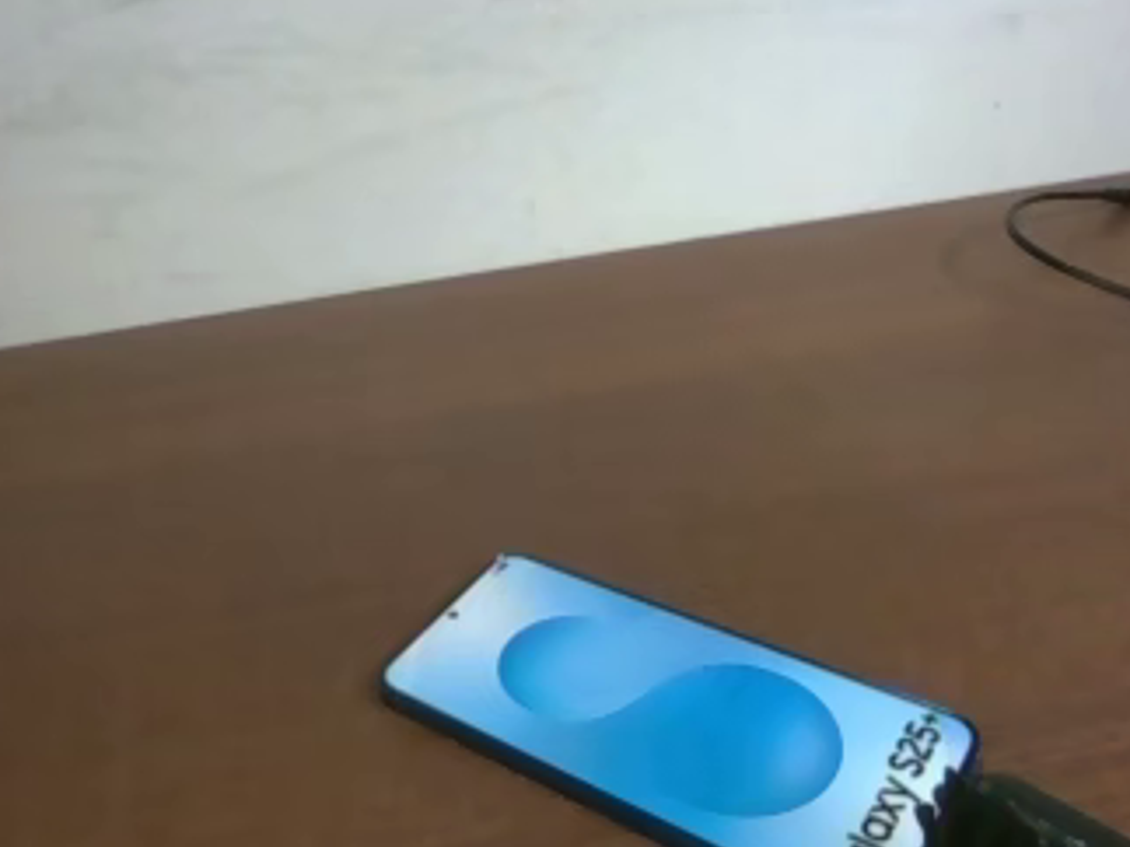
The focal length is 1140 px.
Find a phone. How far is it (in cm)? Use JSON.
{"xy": [729, 747], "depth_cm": 31.4}
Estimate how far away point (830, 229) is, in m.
0.631
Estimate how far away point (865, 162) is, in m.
0.633
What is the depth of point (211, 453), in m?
0.495
